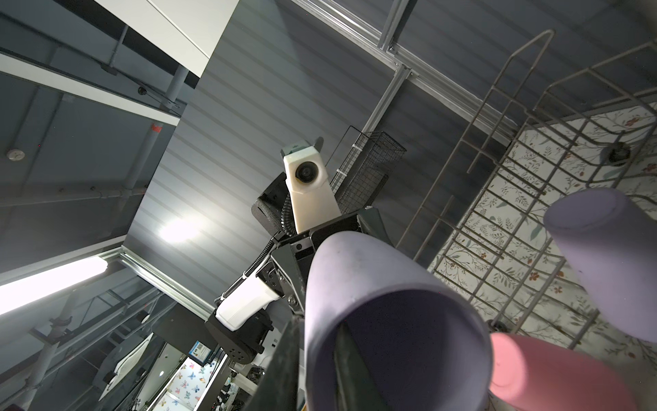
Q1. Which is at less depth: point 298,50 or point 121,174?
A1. point 298,50

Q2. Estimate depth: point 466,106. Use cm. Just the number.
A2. 70.5

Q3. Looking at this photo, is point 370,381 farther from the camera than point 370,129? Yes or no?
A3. no

